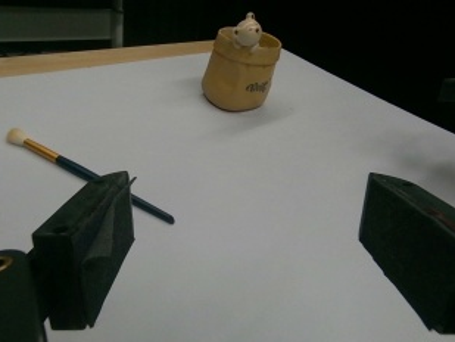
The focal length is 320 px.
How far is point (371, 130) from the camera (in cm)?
43.0
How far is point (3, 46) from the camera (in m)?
1.593
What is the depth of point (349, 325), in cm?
20.3
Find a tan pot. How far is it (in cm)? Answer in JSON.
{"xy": [239, 70], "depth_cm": 35.2}
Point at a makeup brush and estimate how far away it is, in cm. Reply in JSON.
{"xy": [18, 137], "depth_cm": 26.5}
